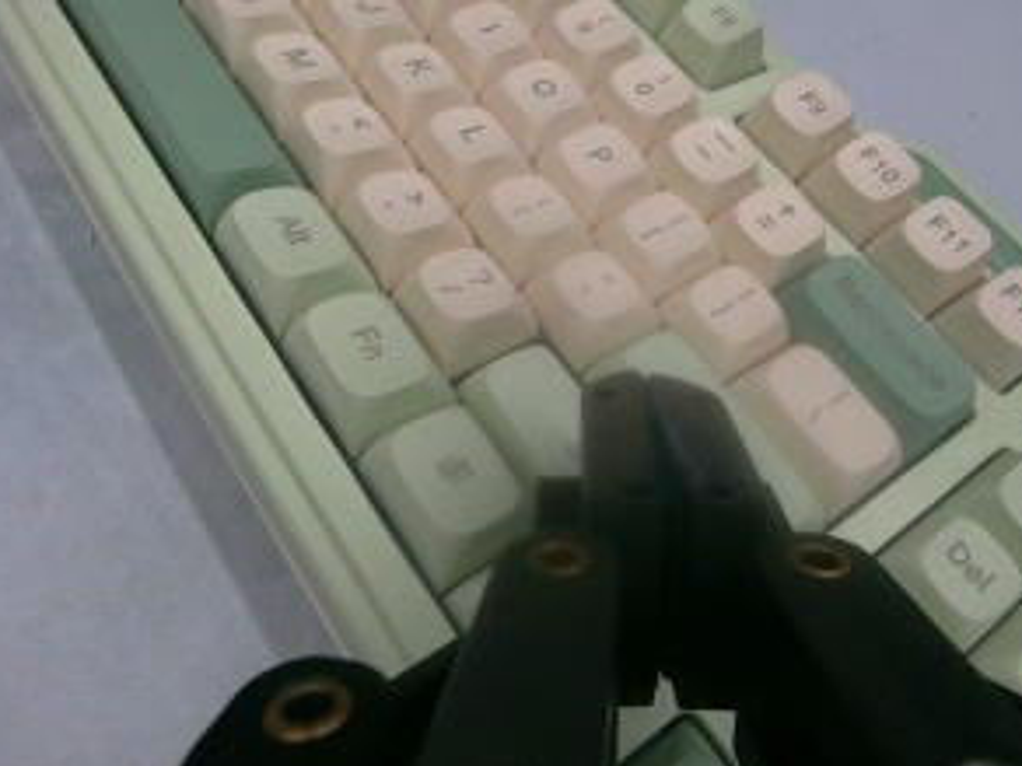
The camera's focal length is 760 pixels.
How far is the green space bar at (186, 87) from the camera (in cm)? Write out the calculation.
Actual size ≈ 1.8 cm
Edges: (134, 121), (223, 65)
Size in the image = sqrt((223 - 134)^2 + (121 - 65)^2) = 105 px
Distance = focal length * actual size / size in the image = 760 * 1.8 / 105 = 13.0 cm
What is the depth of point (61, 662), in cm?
10.5
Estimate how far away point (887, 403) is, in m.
0.125
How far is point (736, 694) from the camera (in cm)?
7.8
